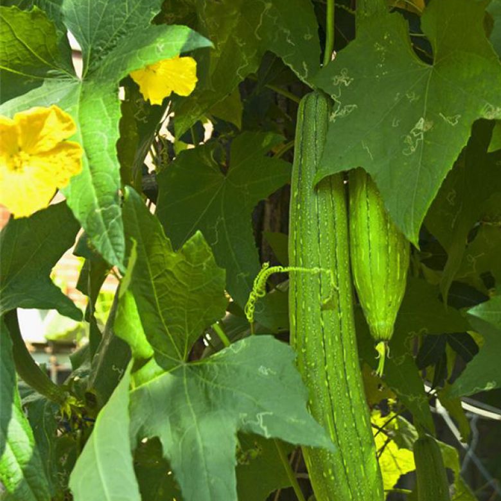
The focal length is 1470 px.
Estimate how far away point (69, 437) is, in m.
1.34
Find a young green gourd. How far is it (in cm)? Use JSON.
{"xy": [331, 349], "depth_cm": 114.6}
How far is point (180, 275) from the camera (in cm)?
112.1
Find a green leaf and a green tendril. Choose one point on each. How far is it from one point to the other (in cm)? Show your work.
Green leaf: at (412, 102), depth ~ 115.6 cm
Green tendril: at (266, 276), depth ~ 120.1 cm
Difference in the image plane ~ 17.9 cm
Depth difference = 120.1 - 115.6 = 4.5 cm
Straight-line distance = sqrt(difference in the image plane**2 + depth difference**2) = sqrt(17.9**2 + 4.5**2) = 18.5 cm
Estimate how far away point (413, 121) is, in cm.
114.4
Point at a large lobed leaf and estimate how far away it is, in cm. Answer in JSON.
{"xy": [207, 383], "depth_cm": 108.8}
